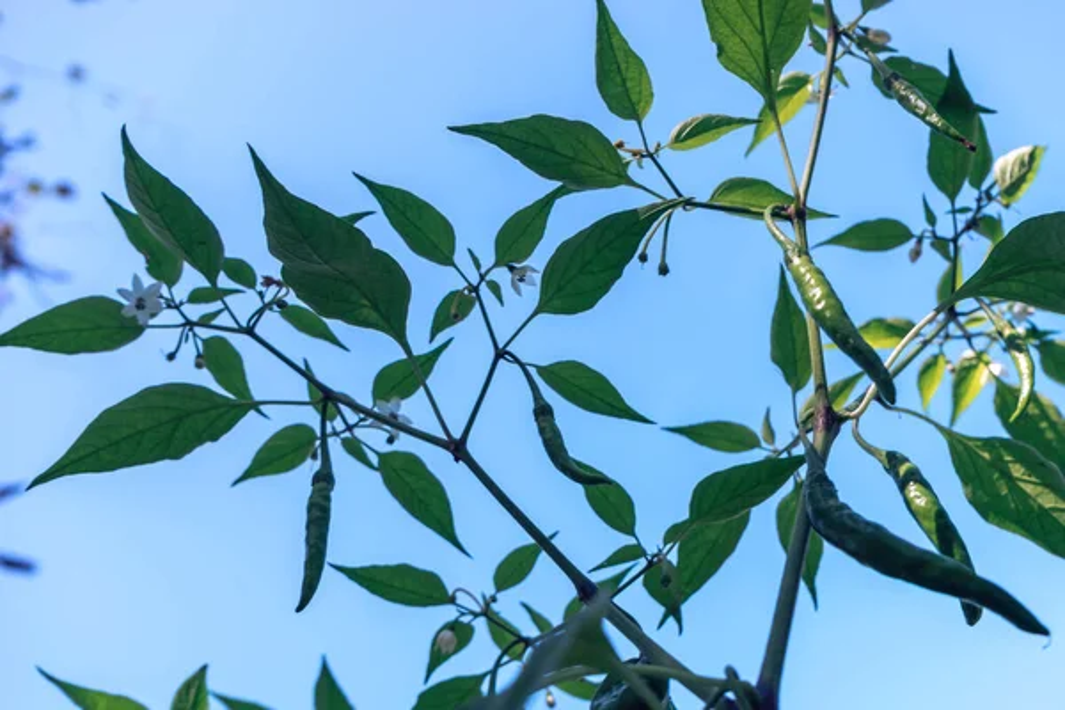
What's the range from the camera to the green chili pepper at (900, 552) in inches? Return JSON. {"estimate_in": 15.0}
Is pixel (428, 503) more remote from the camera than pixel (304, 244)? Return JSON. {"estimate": true}
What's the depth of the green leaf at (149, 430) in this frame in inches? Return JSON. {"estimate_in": 20.5}
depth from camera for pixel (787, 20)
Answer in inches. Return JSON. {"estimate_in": 20.1}
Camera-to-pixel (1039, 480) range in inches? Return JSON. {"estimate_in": 19.7}
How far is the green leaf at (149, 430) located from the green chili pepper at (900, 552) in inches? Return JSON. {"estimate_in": 10.5}
